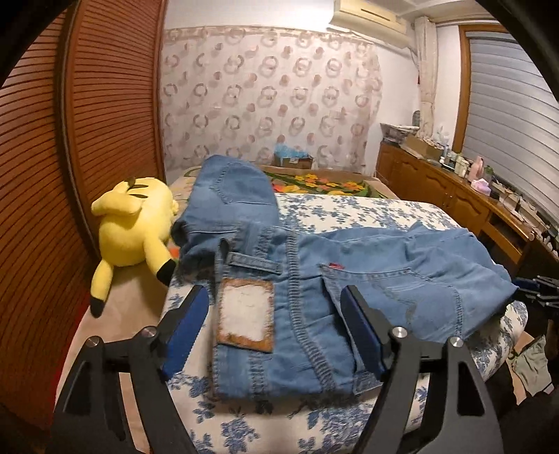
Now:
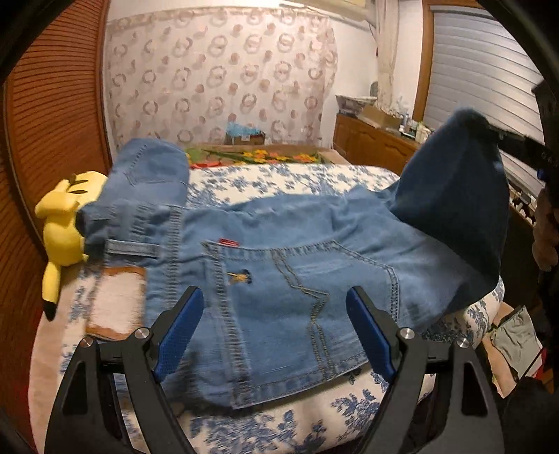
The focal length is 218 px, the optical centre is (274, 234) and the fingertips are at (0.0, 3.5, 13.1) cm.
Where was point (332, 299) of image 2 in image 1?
[419, 306]
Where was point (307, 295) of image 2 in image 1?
[402, 303]
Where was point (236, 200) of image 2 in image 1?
[320, 227]
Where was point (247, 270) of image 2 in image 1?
[354, 288]
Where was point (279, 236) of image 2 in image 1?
[369, 263]
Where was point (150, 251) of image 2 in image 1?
[274, 268]
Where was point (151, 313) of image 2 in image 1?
[279, 322]
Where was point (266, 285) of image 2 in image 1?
[370, 298]
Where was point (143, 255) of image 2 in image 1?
[268, 271]
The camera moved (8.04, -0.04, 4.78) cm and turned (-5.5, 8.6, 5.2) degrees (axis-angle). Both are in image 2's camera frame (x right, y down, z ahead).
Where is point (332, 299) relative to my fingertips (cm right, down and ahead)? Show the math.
Match in image 1: (419, 306)
Lens distortion: too large to triangulate
Depth by eye: about 17.4 cm
Right of the camera: about 5.0 cm
Down from the camera: about 5.5 cm
From the fingertips = (right, down, depth) - fingertips = (5.0, 5.5, 17.4) - (0.0, 3.5, 13.1) = (5.0, 2.0, 4.3) cm
Is that point where the fingertips would close? no
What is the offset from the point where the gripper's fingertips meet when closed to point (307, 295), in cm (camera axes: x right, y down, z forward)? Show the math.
Match in image 1: (402, 303)
Lens distortion: too large to triangulate
Depth by eye: about 17.5 cm
Right of the camera: about 2.8 cm
Down from the camera: about 5.1 cm
From the fingertips = (right, down, depth) - fingertips = (2.8, 5.1, 17.5) - (0.0, 3.5, 13.1) = (2.8, 1.6, 4.4) cm
Is that point where the fingertips would close? no
